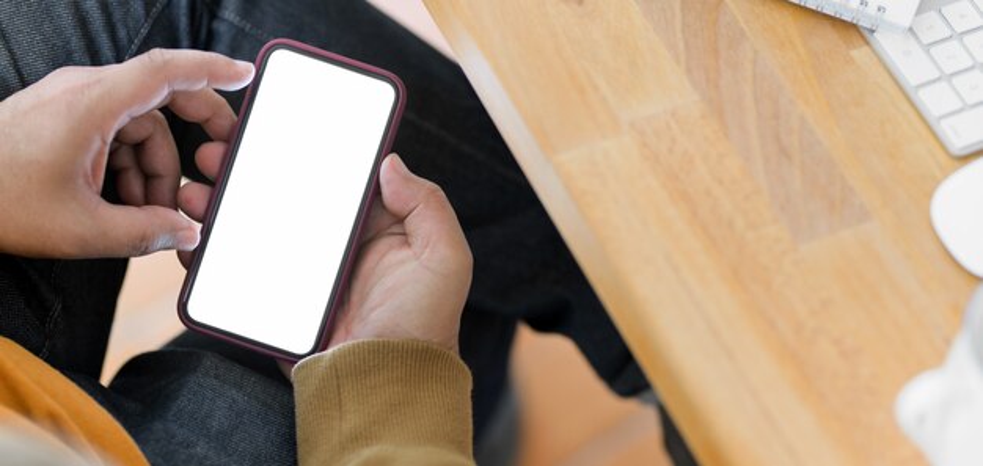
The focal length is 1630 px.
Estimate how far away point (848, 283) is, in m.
0.636
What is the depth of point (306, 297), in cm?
75.6
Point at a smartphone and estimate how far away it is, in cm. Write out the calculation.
Pixel: (291, 200)
Edges: (244, 344), (338, 55)
Apparent size = sqrt((338 - 244)^2 + (344 - 55)^2) = 304 px
Actual size: about 14.1 cm
Depth = focal length * actual size / apparent size = 1630 * 14.1 / 304 = 75.6 cm
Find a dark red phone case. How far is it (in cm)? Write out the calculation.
Pixel: (360, 218)
Edges: (247, 347), (347, 58)
Apparent size = sqrt((347 - 247)^2 + (347 - 58)^2) = 306 px
Actual size: about 14.1 cm
Depth = focal length * actual size / apparent size = 1630 * 14.1 / 306 = 75.1 cm
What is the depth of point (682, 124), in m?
0.651
